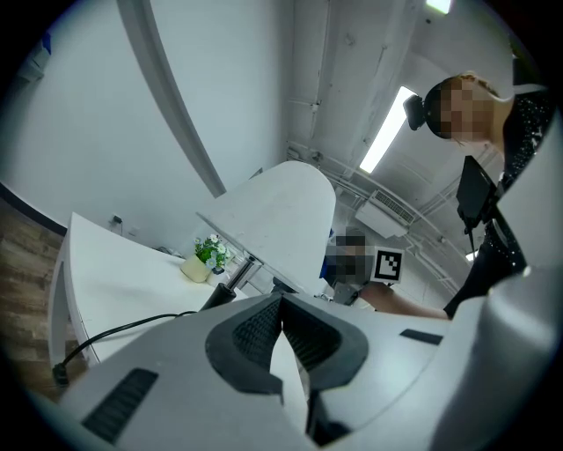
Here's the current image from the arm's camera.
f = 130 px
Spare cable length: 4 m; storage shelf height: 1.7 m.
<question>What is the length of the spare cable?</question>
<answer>The spare cable is 4 m long.</answer>
<question>How much further from the camera does pixel (386, 186) appear to be than pixel (318, 316)?</question>
<answer>approx. 2019 millimetres</answer>
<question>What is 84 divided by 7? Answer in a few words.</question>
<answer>It is 12</answer>
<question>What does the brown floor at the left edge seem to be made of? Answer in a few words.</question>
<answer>Wood or wood-look planks</answer>
<question>What's the distance between pixel (161, 268) and the spot at (282, 217)?</question>
<answer>approx. 416 millimetres</answer>
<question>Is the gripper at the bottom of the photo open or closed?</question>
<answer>The gripper looks closed or nearly closed, with its two dark jaws close together.</answer>
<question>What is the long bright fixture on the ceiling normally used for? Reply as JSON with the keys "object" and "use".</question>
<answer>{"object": "ceiling light", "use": "lighting the room"}</answer>
<question>Of the spot at (282, 217) and pixel (161, 268), which sits deeper in the scene?</question>
<answer>pixel (161, 268)</answer>
<question>When you look at this picture and think about how far things are from the camera, which would you say is nearer, pixel (256, 135) or pixel (361, 213)?</question>
<answer>pixel (256, 135)</answer>
